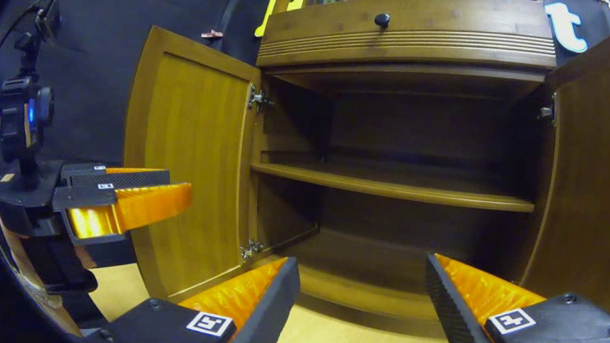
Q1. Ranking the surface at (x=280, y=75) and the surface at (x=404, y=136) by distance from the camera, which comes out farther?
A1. the surface at (x=404, y=136)

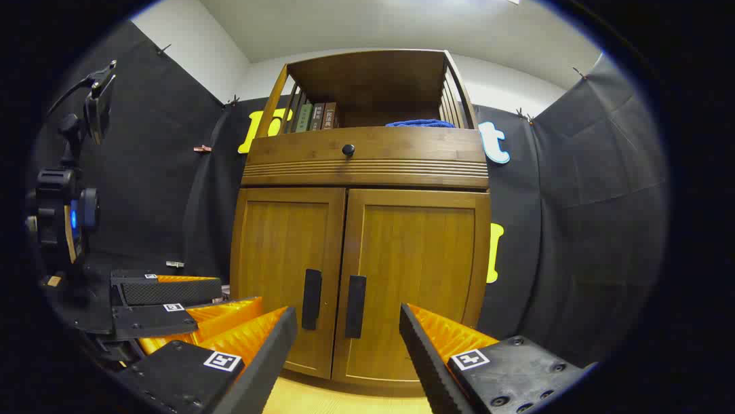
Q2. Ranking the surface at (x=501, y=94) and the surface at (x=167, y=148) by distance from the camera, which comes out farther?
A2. the surface at (x=501, y=94)

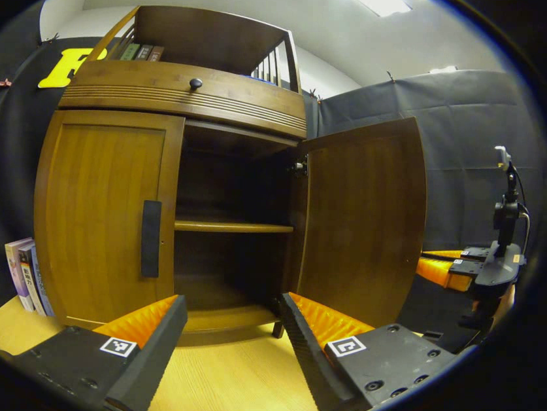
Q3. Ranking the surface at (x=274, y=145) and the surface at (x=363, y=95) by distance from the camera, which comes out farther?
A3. the surface at (x=363, y=95)

